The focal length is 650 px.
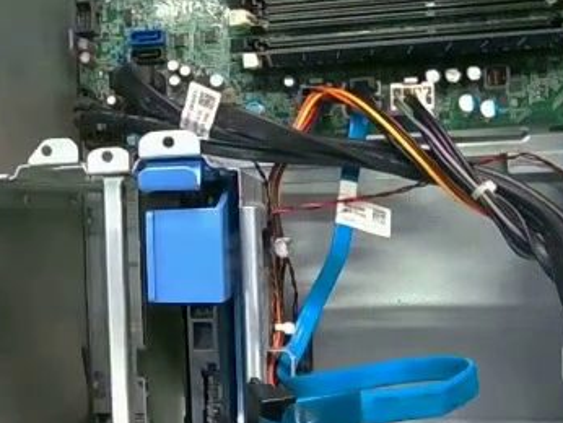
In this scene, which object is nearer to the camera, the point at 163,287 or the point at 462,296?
the point at 163,287

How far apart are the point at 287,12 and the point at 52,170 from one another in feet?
0.534

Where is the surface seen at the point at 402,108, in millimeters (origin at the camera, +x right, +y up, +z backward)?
(51, 44, -286)

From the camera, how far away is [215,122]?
0.253m

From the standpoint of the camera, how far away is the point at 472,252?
0.335m

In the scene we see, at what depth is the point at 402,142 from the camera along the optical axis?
0.264m

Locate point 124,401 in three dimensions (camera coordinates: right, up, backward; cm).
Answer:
(-4.6, -5.5, -18.4)

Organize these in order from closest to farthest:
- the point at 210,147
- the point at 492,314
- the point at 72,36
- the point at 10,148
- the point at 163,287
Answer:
the point at 163,287, the point at 10,148, the point at 210,147, the point at 72,36, the point at 492,314

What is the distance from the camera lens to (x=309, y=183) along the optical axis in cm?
33.3

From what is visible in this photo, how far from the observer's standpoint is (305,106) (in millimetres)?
282

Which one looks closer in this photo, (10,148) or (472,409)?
(10,148)

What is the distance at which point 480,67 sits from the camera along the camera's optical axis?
1.021 ft

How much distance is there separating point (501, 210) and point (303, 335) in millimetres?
90

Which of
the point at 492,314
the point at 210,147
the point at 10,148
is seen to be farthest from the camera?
the point at 492,314

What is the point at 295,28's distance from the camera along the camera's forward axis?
311mm

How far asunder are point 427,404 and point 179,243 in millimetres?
76

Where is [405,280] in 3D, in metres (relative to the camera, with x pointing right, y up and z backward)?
(0.062, -0.035, -0.336)

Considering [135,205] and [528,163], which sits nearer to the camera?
[135,205]

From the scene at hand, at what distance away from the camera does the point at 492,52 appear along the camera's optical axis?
31.0 cm

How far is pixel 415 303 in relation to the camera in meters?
0.336

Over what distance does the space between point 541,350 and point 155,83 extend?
0.227 meters

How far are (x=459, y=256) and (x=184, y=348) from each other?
0.190m

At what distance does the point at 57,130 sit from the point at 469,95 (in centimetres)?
18.9
